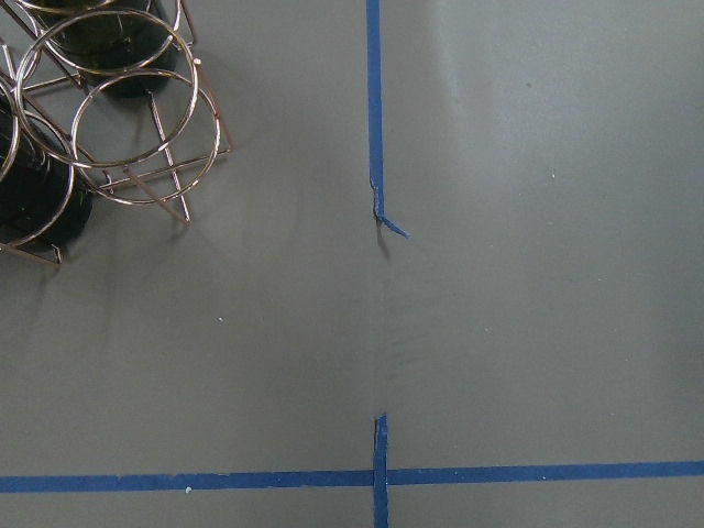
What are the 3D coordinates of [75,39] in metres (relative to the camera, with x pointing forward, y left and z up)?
(0.297, 0.162, 0.133)

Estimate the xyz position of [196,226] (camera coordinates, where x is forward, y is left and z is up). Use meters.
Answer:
(0.359, 0.109, 0.029)

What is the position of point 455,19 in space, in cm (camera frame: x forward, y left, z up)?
(40.5, -8.2, 19.6)

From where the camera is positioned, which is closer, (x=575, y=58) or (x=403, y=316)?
(x=403, y=316)

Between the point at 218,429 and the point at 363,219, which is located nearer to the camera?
the point at 218,429

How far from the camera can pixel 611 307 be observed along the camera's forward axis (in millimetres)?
370

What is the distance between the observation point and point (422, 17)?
0.403 meters

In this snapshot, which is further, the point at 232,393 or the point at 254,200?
the point at 254,200

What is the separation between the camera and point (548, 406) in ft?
1.161

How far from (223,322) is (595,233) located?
27.7 cm

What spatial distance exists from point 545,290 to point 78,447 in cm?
33.2

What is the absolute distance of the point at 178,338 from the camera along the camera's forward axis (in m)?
0.344

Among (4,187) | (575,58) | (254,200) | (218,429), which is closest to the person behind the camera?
(4,187)

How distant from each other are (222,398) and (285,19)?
0.937 ft

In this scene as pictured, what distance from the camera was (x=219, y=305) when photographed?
35.0 cm

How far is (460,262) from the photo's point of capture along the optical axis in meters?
0.368

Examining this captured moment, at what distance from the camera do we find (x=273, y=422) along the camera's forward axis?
0.339m

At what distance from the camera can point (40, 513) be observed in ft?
1.043

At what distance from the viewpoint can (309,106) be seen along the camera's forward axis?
0.382 meters

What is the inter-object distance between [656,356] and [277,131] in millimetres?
318

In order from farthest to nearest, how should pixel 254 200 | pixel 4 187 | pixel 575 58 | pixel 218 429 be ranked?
pixel 575 58, pixel 254 200, pixel 218 429, pixel 4 187

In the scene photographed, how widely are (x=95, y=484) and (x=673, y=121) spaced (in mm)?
493

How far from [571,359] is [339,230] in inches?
7.39
